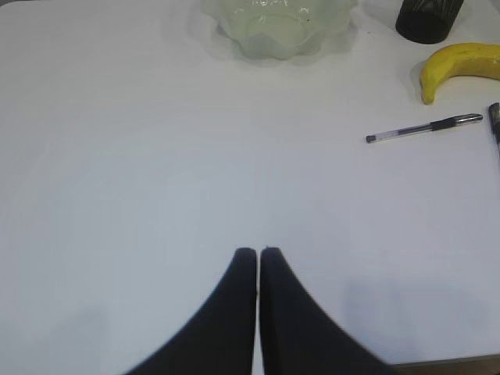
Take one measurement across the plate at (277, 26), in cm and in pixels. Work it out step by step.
Physical size ≈ 18.2 cm
Edges: (221, 30), (345, 30)
Size in pixels = 345 - 221 = 124 px
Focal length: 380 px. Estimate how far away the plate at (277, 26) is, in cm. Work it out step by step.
Distance = focal length × physical size / size in pixels = 380 × 18.2 / 124 = 55.8 cm
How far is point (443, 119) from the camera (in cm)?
47.6
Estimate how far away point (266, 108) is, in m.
0.48
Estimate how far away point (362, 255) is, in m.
0.36
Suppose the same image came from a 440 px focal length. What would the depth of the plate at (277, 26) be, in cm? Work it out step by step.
Distance = focal length × physical size / size in pixels = 440 × 18.2 / 124 = 64.6 cm
